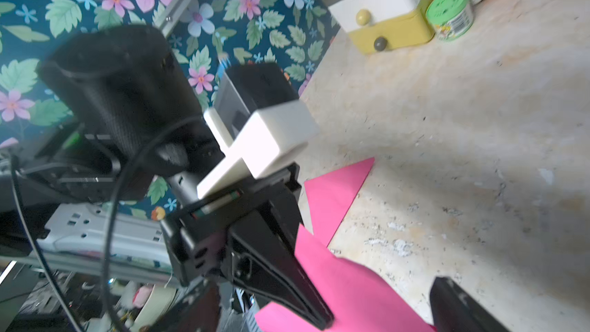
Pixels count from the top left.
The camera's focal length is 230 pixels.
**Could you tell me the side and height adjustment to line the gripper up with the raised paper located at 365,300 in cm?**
right 2.4 and down 3.4

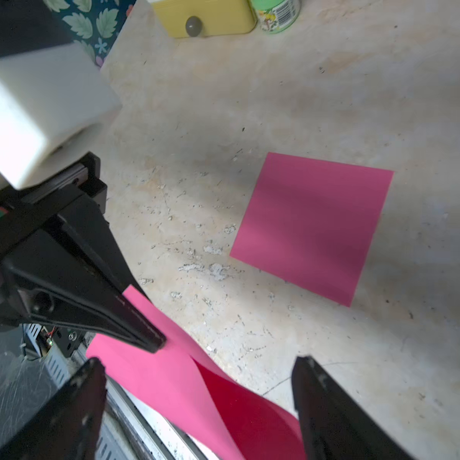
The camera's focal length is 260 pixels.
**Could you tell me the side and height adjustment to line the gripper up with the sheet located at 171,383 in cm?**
left 1.1 and down 3.2

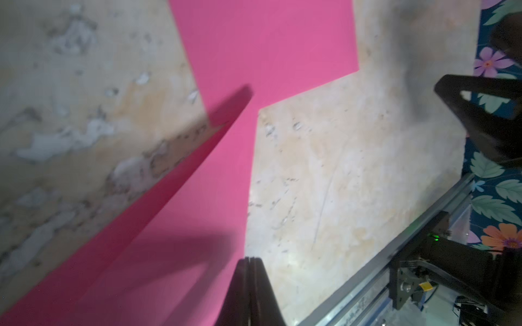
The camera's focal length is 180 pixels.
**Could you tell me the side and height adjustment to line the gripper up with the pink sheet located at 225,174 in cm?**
left 1.5 and up 3.6

